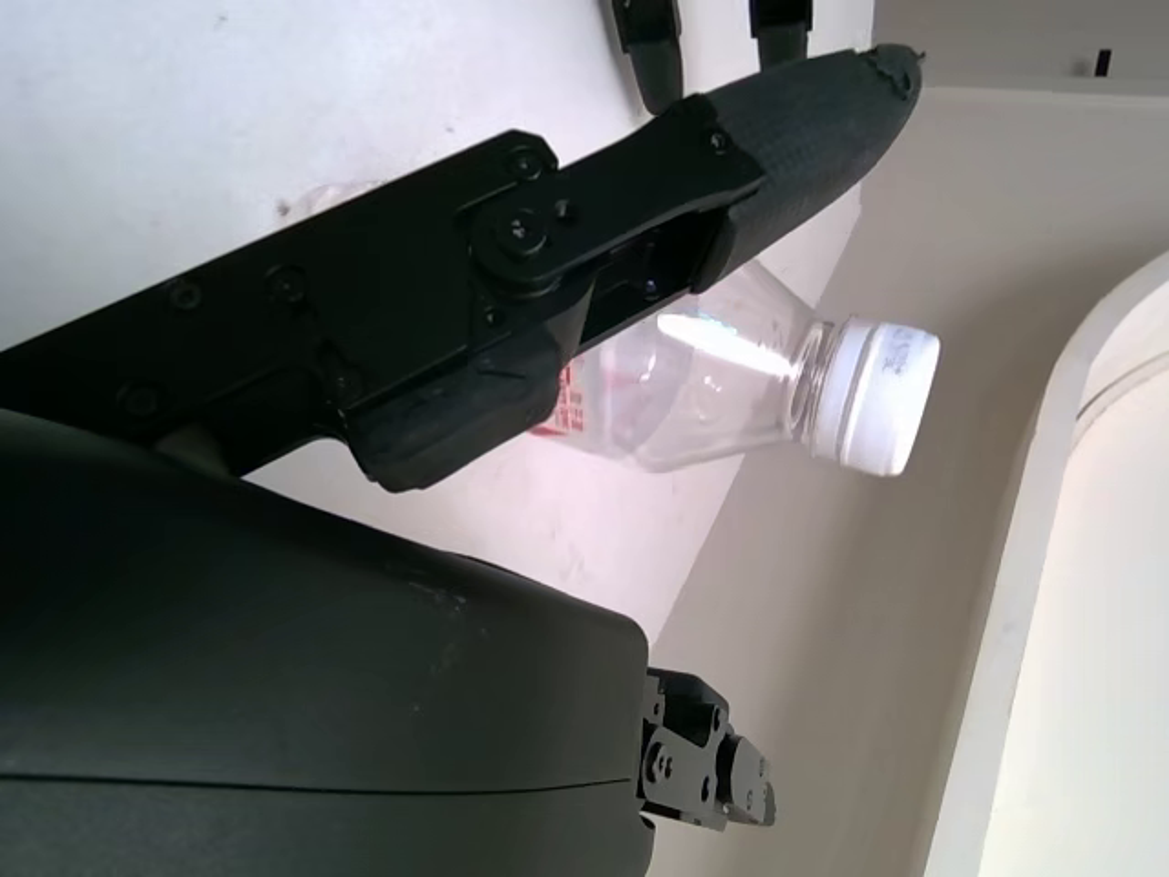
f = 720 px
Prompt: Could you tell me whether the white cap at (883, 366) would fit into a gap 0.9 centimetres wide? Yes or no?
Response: no

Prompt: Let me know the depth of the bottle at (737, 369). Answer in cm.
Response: 15.2 centimetres

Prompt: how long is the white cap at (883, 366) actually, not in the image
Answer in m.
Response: 0.030 metres

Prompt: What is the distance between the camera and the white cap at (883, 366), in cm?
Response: 14.2 centimetres

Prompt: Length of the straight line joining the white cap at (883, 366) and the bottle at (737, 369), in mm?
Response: 29 millimetres

